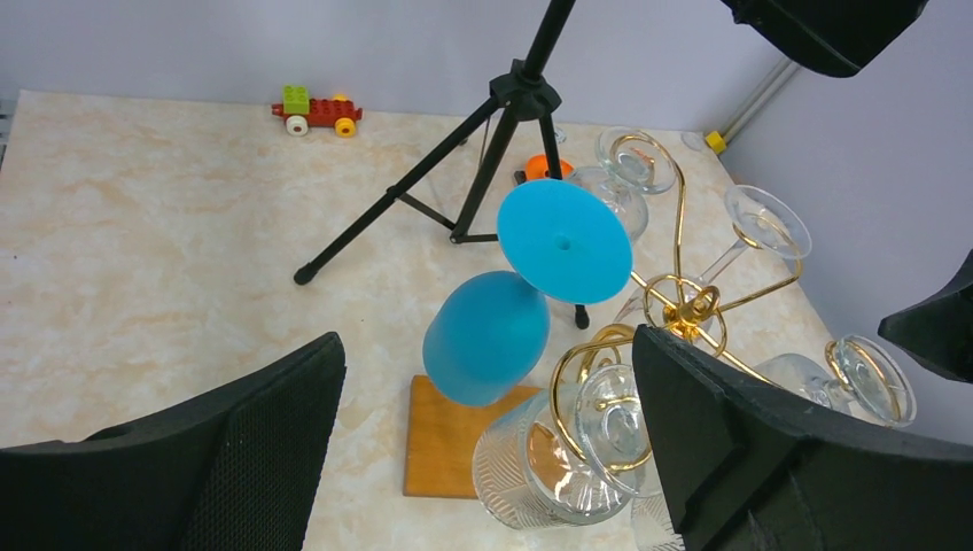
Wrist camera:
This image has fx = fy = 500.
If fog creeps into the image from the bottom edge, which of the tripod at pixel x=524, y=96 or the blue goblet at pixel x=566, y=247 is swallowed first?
The blue goblet.
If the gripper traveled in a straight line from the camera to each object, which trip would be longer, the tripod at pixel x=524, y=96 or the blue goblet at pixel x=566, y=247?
The tripod.
